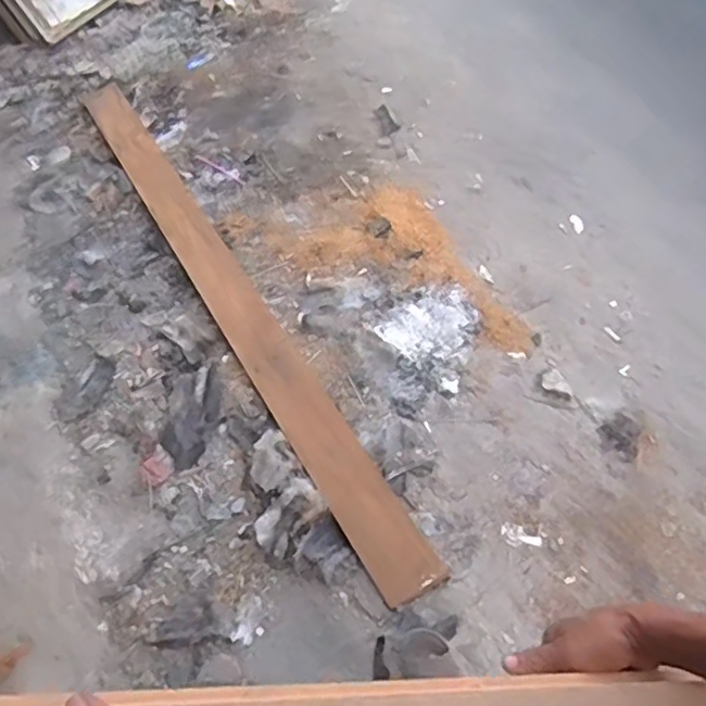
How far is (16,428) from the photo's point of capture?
167.2 cm

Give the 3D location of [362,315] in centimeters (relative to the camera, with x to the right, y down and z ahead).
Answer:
(2.6, -10.8, 185.8)

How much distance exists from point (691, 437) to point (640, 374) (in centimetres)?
20.3

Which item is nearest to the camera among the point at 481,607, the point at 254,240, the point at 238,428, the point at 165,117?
the point at 481,607

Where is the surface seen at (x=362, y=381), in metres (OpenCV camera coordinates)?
(0.025, 0.078, 1.747)

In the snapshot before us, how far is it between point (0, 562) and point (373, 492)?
88.4 centimetres

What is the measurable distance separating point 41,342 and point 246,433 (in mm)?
696

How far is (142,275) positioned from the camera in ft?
6.656

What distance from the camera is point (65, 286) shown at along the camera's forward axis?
79.22 inches

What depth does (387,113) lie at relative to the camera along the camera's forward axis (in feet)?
7.537

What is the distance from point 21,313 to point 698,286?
199.1cm

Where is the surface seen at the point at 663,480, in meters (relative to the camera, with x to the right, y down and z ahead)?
(0.726, 0.299, 1.523)

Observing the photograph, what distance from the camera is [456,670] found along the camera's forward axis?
1299 millimetres

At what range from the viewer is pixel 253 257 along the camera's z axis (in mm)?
2025

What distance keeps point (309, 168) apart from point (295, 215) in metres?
0.206

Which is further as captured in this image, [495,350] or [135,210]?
[135,210]

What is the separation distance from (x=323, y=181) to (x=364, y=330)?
0.614 metres

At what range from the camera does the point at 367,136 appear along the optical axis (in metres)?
2.268

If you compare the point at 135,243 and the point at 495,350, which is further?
the point at 135,243

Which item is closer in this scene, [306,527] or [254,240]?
[306,527]

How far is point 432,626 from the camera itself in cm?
138.1

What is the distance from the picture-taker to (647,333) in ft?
5.830

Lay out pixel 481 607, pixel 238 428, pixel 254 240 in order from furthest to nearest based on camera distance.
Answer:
pixel 254 240 > pixel 238 428 > pixel 481 607
